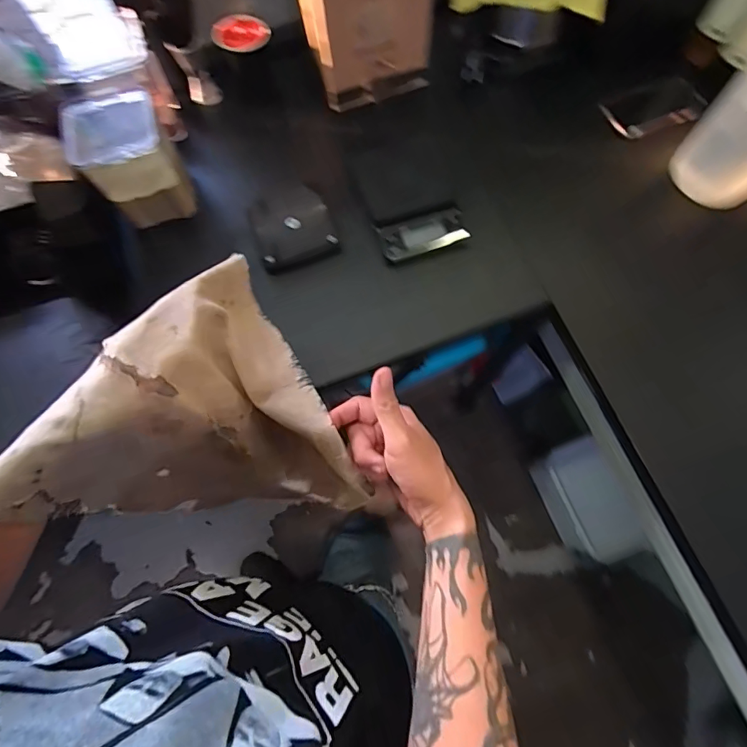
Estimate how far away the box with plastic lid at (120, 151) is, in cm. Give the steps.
Opposite edges: (88, 96), (154, 226)
True span ≈ 20.6 cm
Apparent span = sqrt((154 - 88)^2 + (226 - 96)^2) = 146 px
Focal length ≈ 460 px
Distance from the camera = focal length * true span / apparent span = 460 * 20.6 / 146 = 64.9 cm
